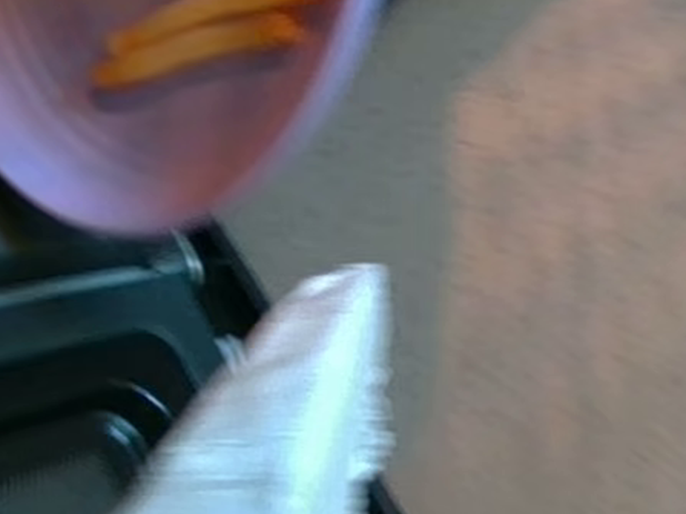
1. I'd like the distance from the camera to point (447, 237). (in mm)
346
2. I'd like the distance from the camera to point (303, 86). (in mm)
280
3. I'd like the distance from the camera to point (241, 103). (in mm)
310
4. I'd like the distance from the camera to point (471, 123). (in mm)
334
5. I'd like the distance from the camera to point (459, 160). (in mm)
339
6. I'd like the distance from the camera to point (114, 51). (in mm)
345
